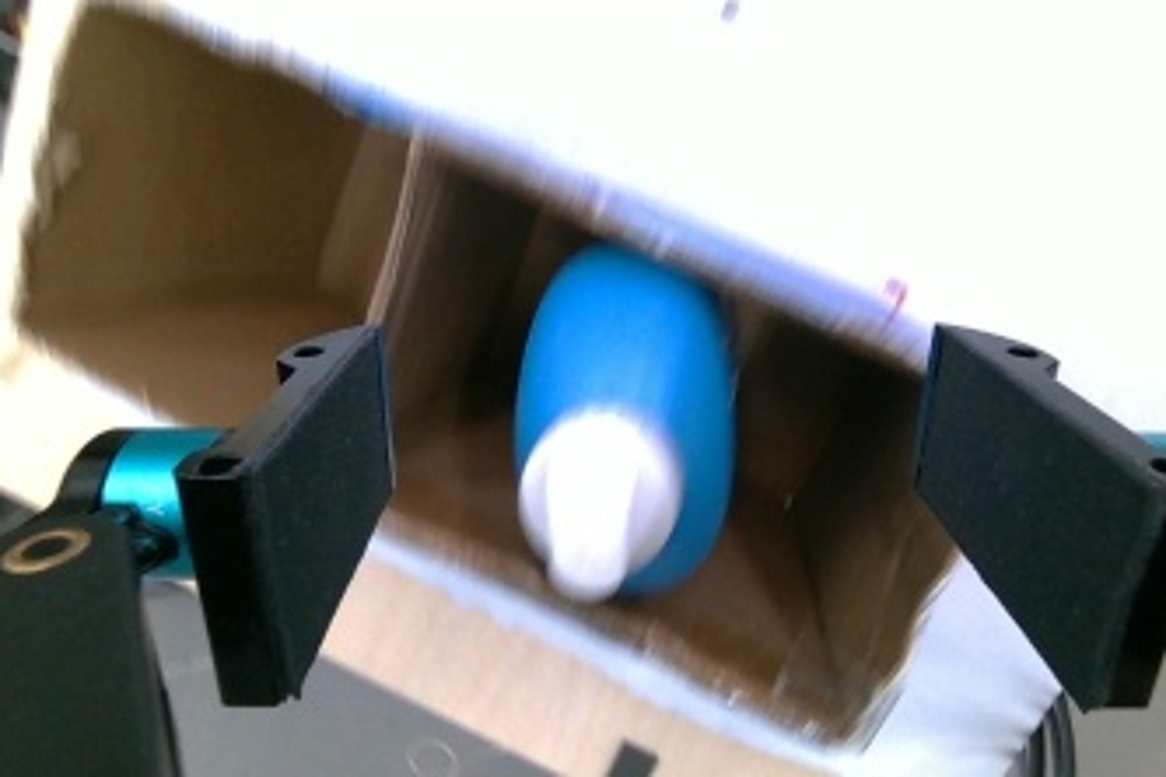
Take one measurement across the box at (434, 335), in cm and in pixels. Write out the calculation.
Actual span ≈ 25.3 cm
Opposite edges: (41, 141), (932, 582)
Span in pixels = √((932 − 41)² + (582 − 141)²) = 994 px
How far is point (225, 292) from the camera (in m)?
0.299
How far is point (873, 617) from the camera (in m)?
0.205
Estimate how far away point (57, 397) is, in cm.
43.8
